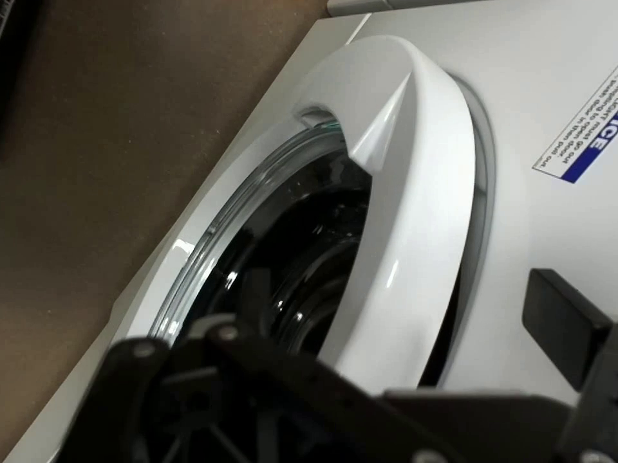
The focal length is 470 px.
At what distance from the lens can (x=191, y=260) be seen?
0.51m

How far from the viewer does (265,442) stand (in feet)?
0.33

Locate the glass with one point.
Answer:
(284, 241)

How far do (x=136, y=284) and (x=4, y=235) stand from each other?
0.23m

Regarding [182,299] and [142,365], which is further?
[182,299]

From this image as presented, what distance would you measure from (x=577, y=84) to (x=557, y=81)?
0.049ft

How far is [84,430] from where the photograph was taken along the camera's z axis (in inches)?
3.30

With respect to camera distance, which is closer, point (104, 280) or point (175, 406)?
point (175, 406)

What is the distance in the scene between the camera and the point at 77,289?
865 mm

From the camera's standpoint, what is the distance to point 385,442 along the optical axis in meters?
0.07

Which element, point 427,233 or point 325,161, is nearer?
point 427,233

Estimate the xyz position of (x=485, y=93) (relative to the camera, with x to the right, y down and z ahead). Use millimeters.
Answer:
(113, -89, 304)

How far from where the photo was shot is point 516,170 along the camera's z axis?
247mm

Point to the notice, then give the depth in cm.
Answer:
[612, 114], 21.8 cm

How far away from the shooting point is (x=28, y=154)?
756 mm

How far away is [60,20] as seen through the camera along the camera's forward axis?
0.70 metres

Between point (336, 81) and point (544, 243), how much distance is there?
0.717ft

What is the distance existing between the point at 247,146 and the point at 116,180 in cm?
41.4

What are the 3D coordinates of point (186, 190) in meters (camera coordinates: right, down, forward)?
(-0.219, -0.073, 0.843)
